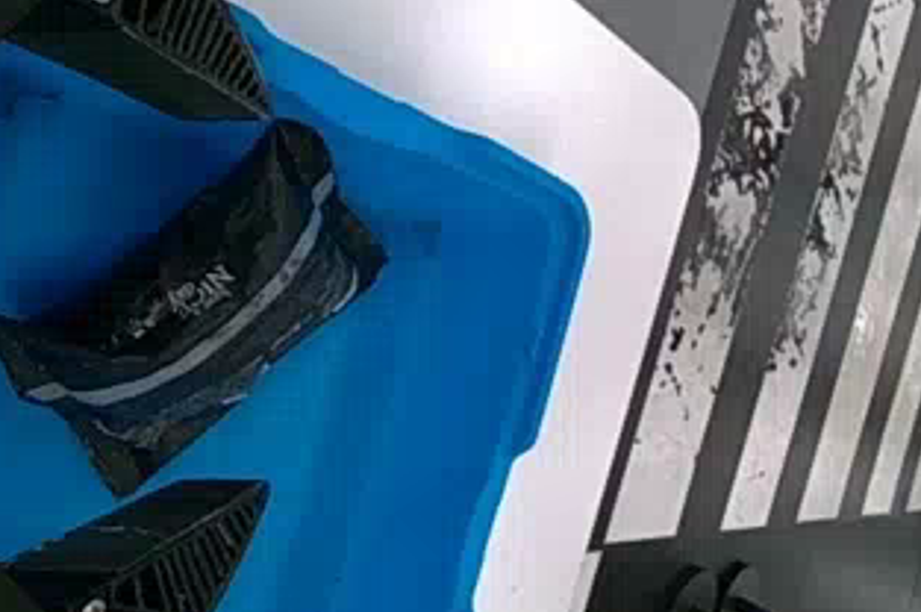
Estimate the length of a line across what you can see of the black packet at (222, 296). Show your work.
Actual size ≈ 12.1 cm
Endpoints: (50, 404), (352, 215)
Size in pixels = √((352 - 50)² + (404 - 215)²) = 356 px
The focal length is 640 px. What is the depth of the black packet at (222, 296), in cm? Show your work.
Depth = focal length · actual size / size in pixels = 640 · 12.1 / 356 = 21.8 cm
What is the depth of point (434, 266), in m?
0.317
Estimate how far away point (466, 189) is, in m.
0.262
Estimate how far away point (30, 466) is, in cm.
22.4
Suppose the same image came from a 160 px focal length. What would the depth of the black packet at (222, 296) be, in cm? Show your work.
Depth = focal length · actual size / size in pixels = 160 · 12.1 / 356 = 5.4 cm
